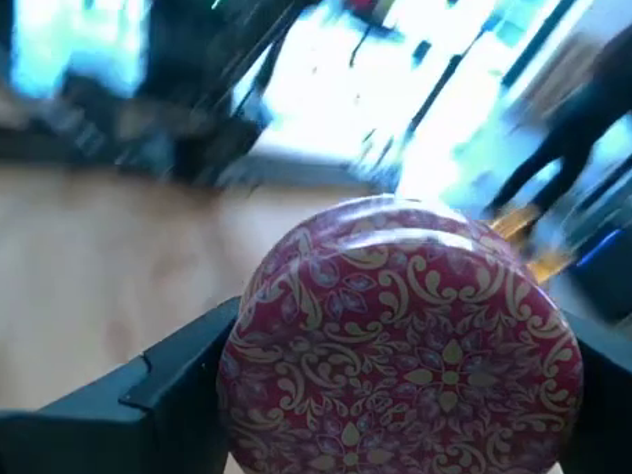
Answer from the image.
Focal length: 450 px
So how far is point [469, 230] from point [234, 357], in cm? Roughly is fine. About 4 cm.
Let me know the depth of point [349, 324]. Give it in cm. Roughly is fine. About 7 cm.
Which is further into the scene, point [234, 357] or point [133, 267]? Point [133, 267].
